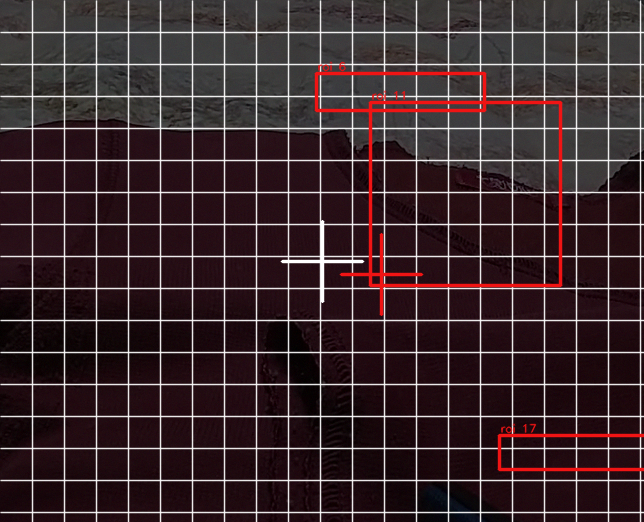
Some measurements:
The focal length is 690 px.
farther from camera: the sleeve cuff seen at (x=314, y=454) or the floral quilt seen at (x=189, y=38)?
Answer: the floral quilt
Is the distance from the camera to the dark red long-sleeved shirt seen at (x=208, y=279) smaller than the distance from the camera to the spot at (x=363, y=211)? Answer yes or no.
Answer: yes
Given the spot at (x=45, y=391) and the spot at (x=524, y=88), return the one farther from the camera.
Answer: the spot at (x=524, y=88)
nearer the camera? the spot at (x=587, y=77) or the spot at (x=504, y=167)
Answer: the spot at (x=504, y=167)
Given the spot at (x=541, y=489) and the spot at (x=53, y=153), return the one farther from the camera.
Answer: the spot at (x=53, y=153)
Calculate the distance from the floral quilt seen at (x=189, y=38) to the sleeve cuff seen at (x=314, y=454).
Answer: 18.8 inches
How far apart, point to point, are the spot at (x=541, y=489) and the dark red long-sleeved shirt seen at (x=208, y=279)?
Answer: 4.1 inches
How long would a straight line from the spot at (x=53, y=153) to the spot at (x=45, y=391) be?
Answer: 5.2 inches
